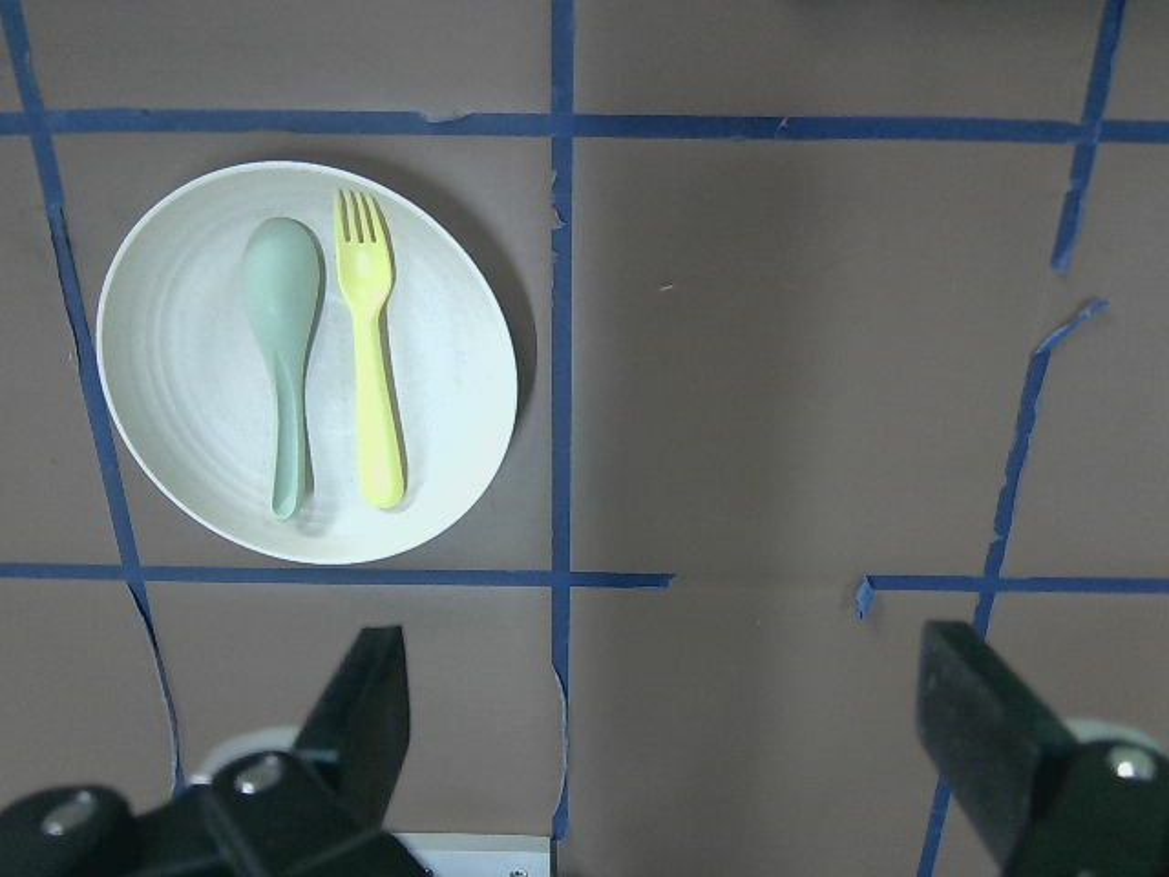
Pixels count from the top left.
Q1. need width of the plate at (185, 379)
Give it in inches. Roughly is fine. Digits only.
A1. 8

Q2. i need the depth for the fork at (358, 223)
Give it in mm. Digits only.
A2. 393

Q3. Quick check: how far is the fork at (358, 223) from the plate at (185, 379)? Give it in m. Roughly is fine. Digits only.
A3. 0.12

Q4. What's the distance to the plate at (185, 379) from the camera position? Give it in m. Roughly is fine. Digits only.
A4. 0.43

